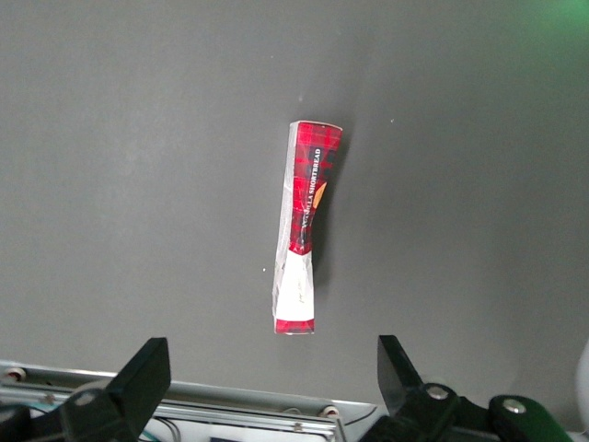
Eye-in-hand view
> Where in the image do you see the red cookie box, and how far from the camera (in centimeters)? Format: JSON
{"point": [304, 226], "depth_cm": 33}
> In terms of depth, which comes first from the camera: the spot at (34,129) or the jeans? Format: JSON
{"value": null}
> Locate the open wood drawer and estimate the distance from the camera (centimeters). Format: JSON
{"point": null, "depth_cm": null}
